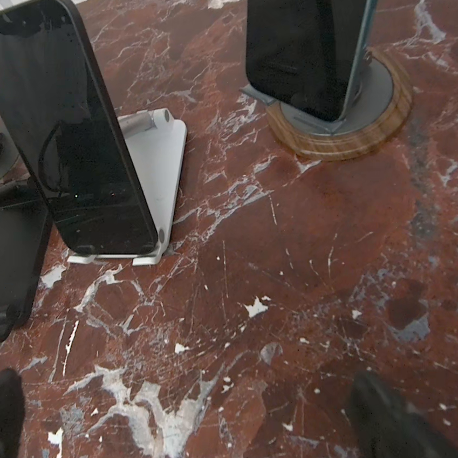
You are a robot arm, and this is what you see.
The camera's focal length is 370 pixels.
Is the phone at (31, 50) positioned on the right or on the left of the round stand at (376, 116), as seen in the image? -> left
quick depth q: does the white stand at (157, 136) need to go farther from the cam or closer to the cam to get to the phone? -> closer
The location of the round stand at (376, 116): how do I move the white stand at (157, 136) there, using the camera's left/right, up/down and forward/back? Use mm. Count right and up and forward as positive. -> (+142, +5, -64)
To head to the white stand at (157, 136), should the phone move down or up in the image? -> down
